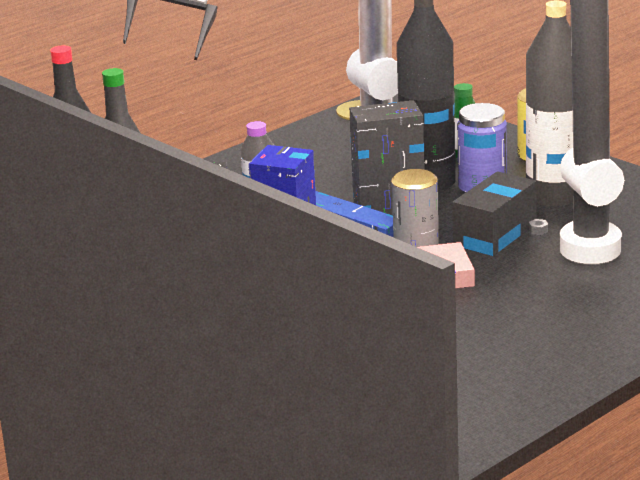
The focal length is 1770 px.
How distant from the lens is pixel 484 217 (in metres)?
2.567

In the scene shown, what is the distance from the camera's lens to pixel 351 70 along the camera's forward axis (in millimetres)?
2970

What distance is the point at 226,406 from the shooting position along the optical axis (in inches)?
91.55

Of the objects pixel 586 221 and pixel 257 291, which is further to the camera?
pixel 586 221

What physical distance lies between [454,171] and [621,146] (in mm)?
2152

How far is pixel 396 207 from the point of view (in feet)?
8.390

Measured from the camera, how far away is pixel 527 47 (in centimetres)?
560.1

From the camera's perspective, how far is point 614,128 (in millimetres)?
4985

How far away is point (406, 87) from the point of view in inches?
107.60

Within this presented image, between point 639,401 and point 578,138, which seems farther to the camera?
point 639,401

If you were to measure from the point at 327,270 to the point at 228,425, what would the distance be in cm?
36.9

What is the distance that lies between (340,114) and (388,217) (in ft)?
1.650

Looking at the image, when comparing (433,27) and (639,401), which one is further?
(639,401)

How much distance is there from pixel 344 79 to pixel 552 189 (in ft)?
9.051

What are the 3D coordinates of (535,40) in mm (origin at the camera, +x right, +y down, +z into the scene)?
(322, -298, 2651)

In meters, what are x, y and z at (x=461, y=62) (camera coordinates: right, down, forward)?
(0.440, -0.552, 5.511)

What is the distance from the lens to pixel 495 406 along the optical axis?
2217 millimetres
